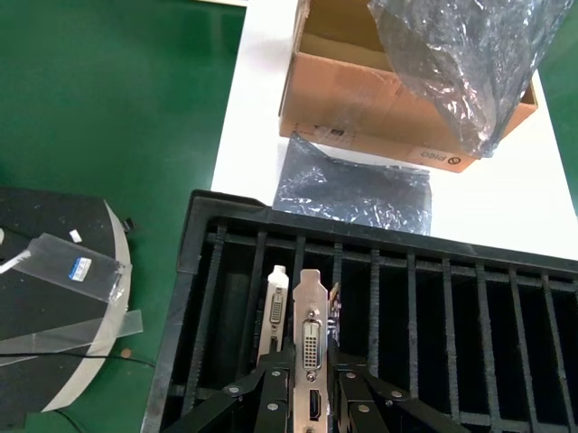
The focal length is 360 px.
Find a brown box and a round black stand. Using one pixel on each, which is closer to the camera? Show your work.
Brown box: pixel (361, 117), depth ≈ 48.9 cm
Round black stand: pixel (54, 298), depth ≈ 88.6 cm
Compare the depths: 48.9 < 88.6
Closer to the camera: brown box
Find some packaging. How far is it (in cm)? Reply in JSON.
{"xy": [470, 64], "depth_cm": 30.4}
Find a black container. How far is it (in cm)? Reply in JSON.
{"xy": [452, 270], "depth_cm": 38.0}
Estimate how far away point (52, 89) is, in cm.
135.3
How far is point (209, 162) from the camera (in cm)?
135.1
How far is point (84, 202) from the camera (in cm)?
98.4
